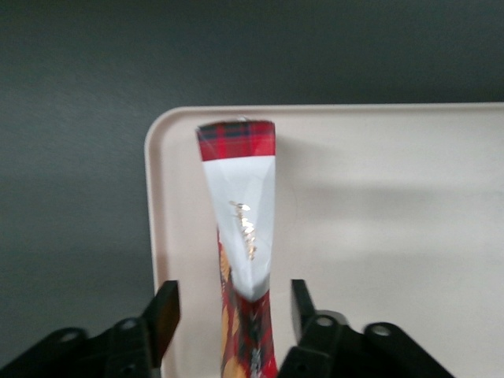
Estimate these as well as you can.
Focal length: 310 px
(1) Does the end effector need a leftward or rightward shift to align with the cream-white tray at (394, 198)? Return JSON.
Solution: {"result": "right"}
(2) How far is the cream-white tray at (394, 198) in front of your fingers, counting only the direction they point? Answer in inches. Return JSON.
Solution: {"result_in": 4.4}
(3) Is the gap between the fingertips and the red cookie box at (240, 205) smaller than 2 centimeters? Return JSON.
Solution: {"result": false}
